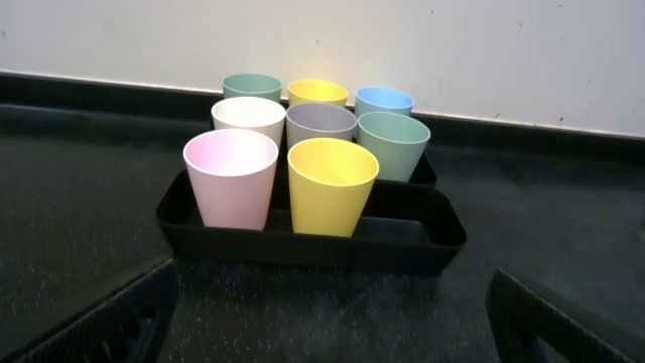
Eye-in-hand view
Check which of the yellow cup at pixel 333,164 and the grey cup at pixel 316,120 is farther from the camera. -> The grey cup
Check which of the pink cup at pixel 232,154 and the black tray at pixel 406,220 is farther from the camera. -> The black tray
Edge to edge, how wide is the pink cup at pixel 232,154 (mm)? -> ~64 mm
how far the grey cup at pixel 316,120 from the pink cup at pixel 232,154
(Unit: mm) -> ~115 mm
